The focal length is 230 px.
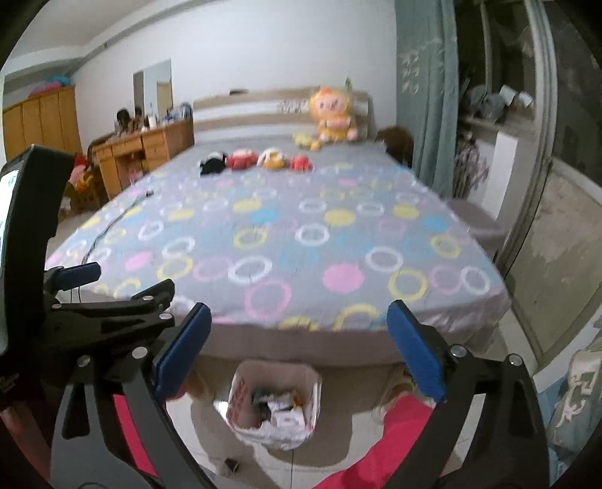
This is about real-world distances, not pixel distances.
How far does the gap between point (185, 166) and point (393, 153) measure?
1.64 metres

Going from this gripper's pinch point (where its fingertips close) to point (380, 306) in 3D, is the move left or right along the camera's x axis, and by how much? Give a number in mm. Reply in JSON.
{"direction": "right", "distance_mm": 167}

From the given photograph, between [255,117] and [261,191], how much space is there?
56.12 inches

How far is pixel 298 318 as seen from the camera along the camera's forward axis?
45.5 centimetres

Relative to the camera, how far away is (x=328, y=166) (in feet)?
4.23

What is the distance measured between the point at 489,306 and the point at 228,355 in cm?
73.2

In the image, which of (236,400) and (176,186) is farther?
(176,186)

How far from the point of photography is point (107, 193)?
1.99 m

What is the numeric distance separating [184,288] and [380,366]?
0.72 metres

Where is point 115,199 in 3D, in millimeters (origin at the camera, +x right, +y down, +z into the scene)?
(-1120, -258, 1046)

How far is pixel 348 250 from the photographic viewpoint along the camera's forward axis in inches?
24.47

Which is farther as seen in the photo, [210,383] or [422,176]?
[422,176]

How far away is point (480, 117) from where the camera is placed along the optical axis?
0.94m

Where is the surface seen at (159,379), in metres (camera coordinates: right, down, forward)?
(-0.056, 0.055, 0.067)

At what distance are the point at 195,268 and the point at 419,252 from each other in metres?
0.61

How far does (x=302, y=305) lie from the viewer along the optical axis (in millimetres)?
470

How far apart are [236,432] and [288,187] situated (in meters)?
0.94

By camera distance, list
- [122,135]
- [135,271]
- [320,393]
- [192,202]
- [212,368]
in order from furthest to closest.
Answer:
[122,135] > [192,202] > [212,368] > [135,271] > [320,393]

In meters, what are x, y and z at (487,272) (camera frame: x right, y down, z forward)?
(0.538, 0.087, 0.509)

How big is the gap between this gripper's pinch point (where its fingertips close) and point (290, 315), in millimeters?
347

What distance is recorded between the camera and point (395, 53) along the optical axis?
5.105ft

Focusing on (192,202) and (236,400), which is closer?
(236,400)

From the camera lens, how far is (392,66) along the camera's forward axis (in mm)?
1639

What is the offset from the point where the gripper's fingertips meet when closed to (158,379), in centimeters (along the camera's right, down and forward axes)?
(-5.8, 1.8, -6.2)

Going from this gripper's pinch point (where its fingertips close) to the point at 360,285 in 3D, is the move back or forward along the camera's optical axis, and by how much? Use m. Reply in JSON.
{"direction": "forward", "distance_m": 0.381}

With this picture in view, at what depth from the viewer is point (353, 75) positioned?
1.76 metres

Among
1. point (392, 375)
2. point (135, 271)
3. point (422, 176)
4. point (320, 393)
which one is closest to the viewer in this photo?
point (320, 393)
